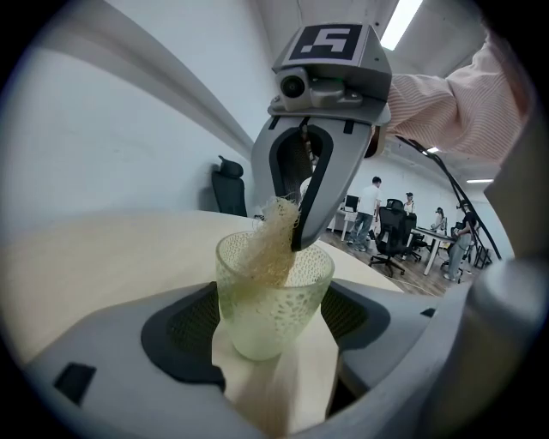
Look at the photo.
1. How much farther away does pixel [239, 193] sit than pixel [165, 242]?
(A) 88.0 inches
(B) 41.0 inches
(B)
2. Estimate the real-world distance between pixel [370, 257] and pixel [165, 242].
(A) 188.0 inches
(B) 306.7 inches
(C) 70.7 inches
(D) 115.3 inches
(D)
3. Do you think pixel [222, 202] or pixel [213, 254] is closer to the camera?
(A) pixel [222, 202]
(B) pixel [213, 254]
(B)
